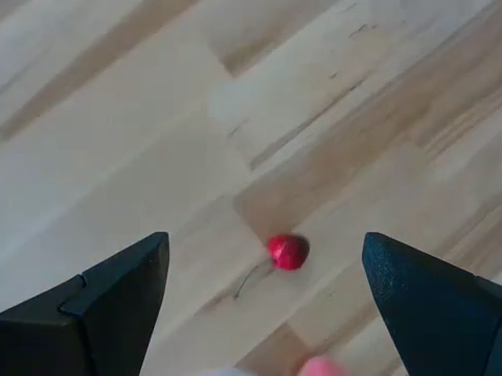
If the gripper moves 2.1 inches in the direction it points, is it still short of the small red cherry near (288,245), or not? Yes
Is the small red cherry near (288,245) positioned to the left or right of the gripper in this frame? right
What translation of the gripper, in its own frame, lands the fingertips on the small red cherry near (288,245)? Right by 0.6 inches, down by 1.8 inches, forward by 3.3 inches
